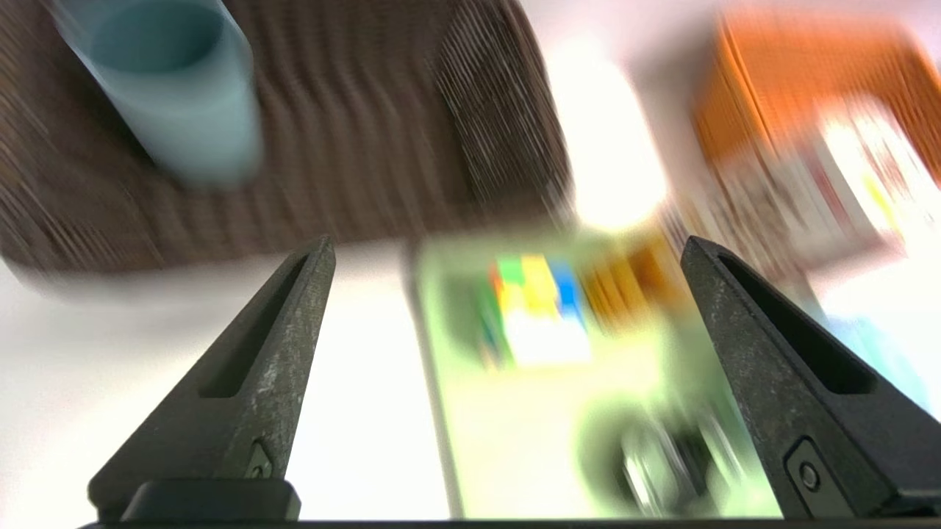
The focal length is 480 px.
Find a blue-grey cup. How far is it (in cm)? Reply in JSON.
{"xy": [162, 50], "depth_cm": 28.8}
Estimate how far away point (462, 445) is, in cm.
32.6
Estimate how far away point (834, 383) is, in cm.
7.8
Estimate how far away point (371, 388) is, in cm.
32.2
